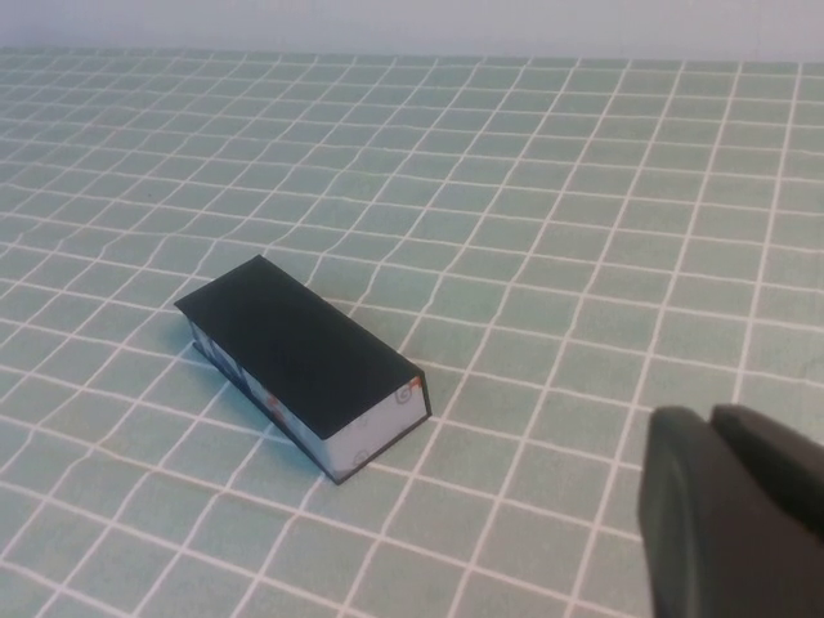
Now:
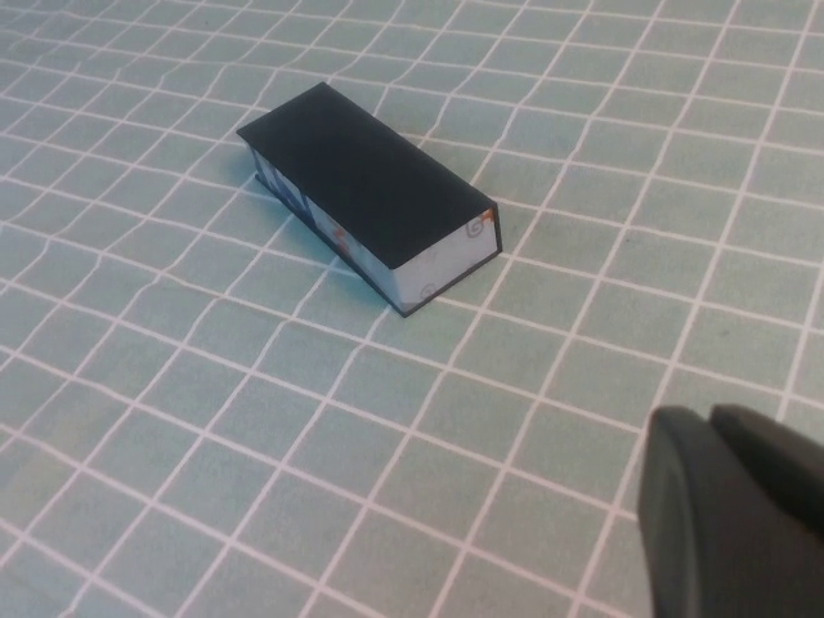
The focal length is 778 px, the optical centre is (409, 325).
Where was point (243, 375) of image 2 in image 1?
[174, 553]
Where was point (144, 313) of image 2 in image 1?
[75, 490]
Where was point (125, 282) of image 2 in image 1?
[56, 457]
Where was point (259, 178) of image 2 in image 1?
[196, 346]
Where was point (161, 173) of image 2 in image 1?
[99, 342]
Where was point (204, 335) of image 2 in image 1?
[134, 511]
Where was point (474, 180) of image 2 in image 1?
[403, 345]
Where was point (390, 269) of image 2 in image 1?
[322, 440]
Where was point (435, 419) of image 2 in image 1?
[369, 593]
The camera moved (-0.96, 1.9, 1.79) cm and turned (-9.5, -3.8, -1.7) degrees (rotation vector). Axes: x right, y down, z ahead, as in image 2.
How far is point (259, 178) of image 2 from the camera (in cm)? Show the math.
Match in image 1: (196, 346)
Lens distortion: small
Without the rotation = (196, 346) rotated by (9.5, 3.8, 1.7) degrees = (250, 211)
Disparity in y = 211 - 178 = 33 px
Pixels from centre = 211 - 325 = -114 px
Depth = (focal length × move down - pixels from centre × move ahead) / disparity = (778 × 1.9 - (-114) × 1.79) / 33 = (1478.2 - (-204.06)) / 33 = 1682.26 / 33 = 51.0 cm
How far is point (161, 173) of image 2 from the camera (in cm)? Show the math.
Match in image 1: (99, 342)
Lens distortion: small
Without the rotation = (99, 342) rotated by (9.5, 3.8, 1.7) degrees = (156, 205)
Disparity in y = 205 - 173 = 32 px
Pixels from centre = 205 - 325 = -120 px
Depth = (focal length × move down - pixels from centre × move ahead) / disparity = (778 × 1.9 - (-120) × 1.79) / 32 = (1478.2 - (-214.8)) / 32 = 1693 / 32 = 52.9 cm
